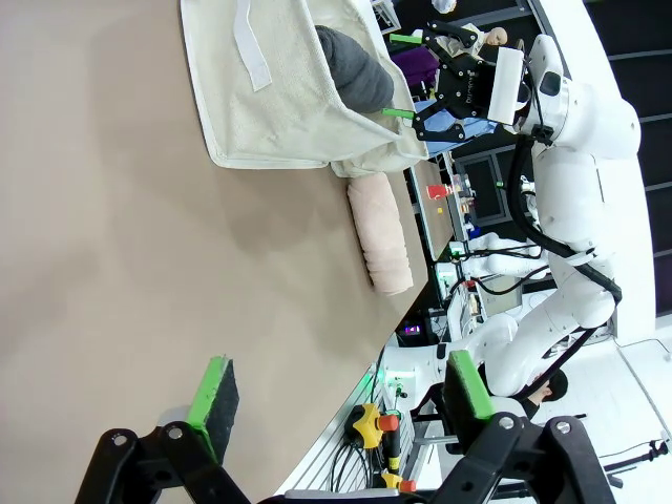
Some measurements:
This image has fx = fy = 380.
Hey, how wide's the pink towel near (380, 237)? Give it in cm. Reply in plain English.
From the image, the width of the pink towel near (380, 237) is estimated at 7.8 centimetres.
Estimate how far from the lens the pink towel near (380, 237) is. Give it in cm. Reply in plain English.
Seen from the camera, the pink towel near (380, 237) lies at a depth of 64.3 centimetres.
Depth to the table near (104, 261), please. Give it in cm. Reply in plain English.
Relative to the camera, the table near (104, 261) sits at a depth of 22.4 centimetres.
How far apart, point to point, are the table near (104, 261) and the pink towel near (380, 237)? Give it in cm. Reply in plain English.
The actual distance between the table near (104, 261) and the pink towel near (380, 237) is close to 48.1 centimetres.
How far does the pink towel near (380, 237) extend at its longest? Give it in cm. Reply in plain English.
The longest visible dimension of the pink towel near (380, 237) is 20.9 centimetres.
